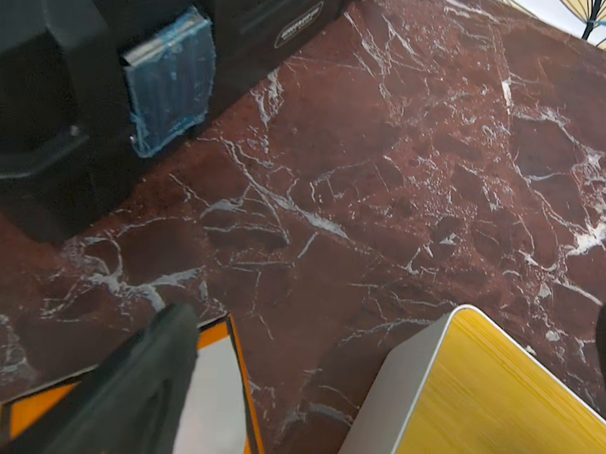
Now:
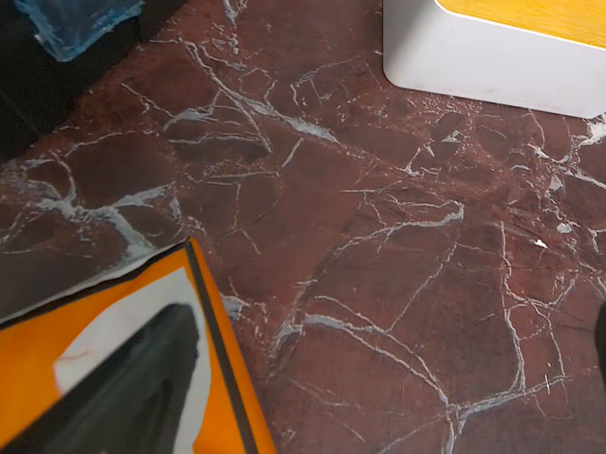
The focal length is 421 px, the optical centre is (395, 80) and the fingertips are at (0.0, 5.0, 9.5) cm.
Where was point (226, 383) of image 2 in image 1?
[252, 450]
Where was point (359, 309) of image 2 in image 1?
[358, 402]
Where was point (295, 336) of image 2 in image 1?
[299, 424]
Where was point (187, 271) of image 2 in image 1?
[229, 342]
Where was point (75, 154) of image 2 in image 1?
[126, 235]
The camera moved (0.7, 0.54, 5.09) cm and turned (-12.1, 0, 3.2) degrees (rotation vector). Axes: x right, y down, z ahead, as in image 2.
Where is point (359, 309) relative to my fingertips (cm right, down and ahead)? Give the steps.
In image 1: (358, 402)
Lens distortion: small, but non-square pixels can throw off triangulation
Depth by eye ≈ 24.2 cm
Right of the camera ≈ -2.1 cm
Down from the camera ≈ 12.3 cm
Offset = (right, down, depth) - fingertips = (-2.1, 12.3, 24.2) - (0.0, 5.0, 9.5) = (-2.1, 7.3, 14.7) cm
Between the fingers? no
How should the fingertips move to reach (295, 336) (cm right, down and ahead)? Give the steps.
In image 1: (299, 424)
Lens distortion: small, but non-square pixels can throw off triangulation
Depth by eye ≈ 22.5 cm
Right of the camera ≈ -5.3 cm
Down from the camera ≈ 12.8 cm
Offset = (right, down, depth) - fingertips = (-5.3, 12.8, 22.5) - (0.0, 5.0, 9.5) = (-5.3, 7.8, 13.0) cm
Between the fingers? no
